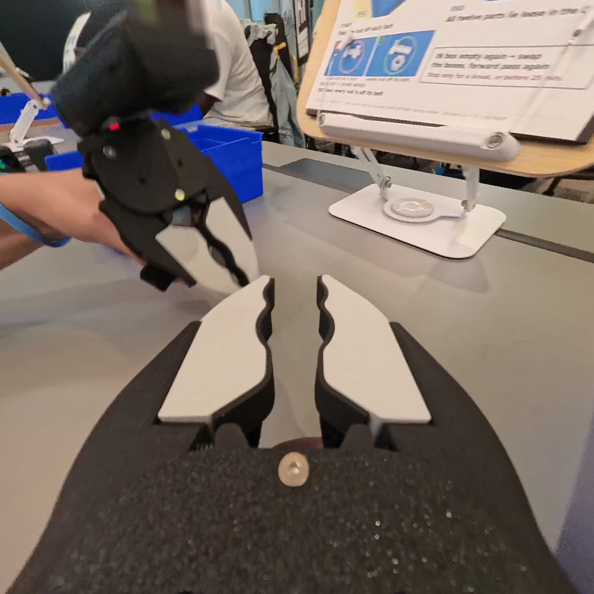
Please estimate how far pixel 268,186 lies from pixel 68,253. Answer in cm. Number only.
35.9
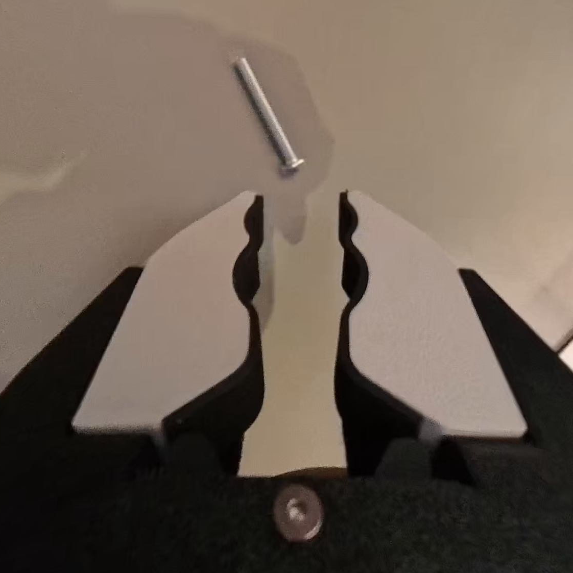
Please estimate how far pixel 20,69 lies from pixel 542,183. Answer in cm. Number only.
23.9
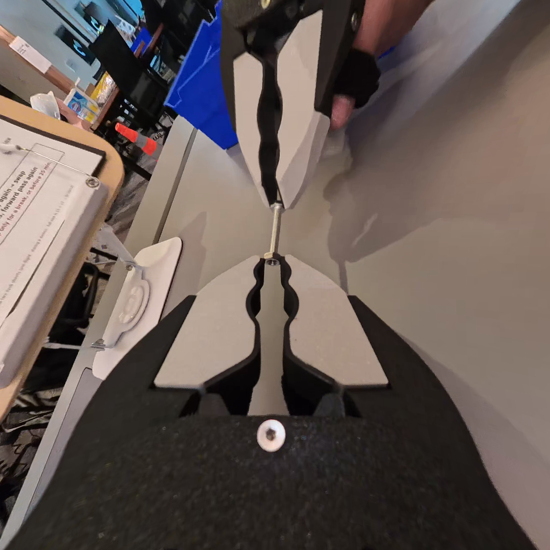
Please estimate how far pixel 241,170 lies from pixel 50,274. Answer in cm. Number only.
25.3
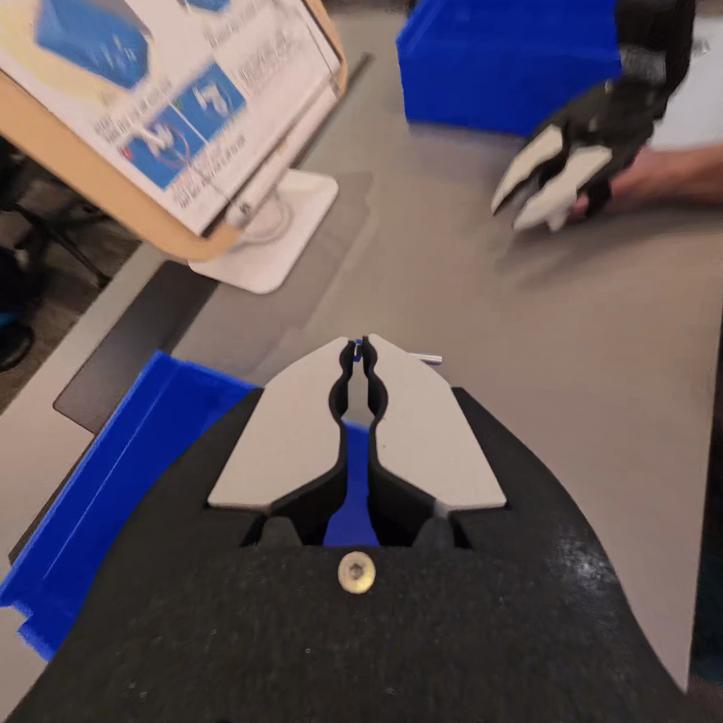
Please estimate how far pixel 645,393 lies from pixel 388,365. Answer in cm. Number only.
33.3
